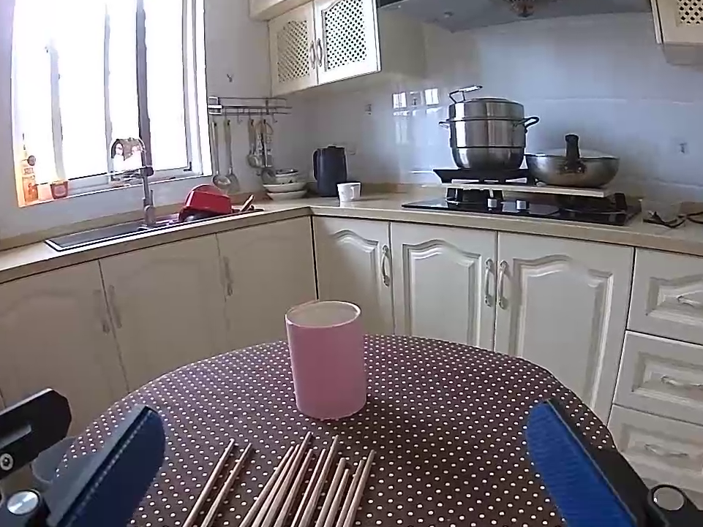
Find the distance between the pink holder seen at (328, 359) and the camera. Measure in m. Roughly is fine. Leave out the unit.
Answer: 0.46
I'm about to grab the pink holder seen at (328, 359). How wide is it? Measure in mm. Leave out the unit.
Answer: 79
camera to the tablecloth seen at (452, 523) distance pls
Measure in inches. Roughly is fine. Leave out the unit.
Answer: 12
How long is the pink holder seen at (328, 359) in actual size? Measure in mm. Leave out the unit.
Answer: 136
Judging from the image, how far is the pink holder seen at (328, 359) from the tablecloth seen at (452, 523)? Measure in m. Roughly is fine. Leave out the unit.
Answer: 0.21
